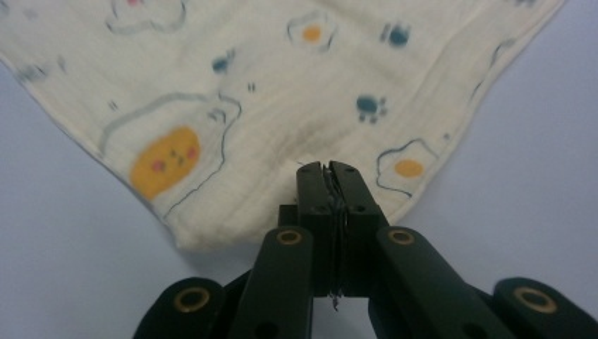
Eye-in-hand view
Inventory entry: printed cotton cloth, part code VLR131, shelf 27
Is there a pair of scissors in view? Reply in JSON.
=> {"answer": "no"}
What's the distance between the fabric near 282,85 and the spot at pixel 88,283 in centimetres?
=> 12.3
Please compute the straight-line distance between the spot at pixel 136,191 and the spot at pixel 389,85. I need it in centimetres.
=> 13.2
From this vantage point, how far off is the fabric near 282,85 in centimetres?
=> 15.6
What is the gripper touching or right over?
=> the cream patterned cloth
Looking at this photo, what's the depth of the spot at pixel 467,45 in centimetres?
=> 16.5
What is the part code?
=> VLR131
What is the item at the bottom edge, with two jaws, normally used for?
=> gripping and picking things up
